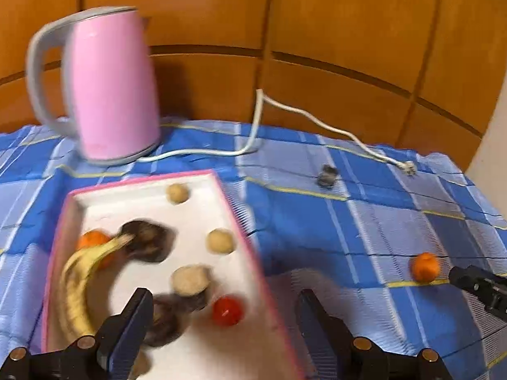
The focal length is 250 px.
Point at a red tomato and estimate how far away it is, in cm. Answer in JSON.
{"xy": [226, 310], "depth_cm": 19.5}
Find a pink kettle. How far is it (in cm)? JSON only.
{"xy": [107, 76], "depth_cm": 27.0}
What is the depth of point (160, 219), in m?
0.29
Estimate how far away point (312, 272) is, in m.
0.23
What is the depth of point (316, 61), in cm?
41.6
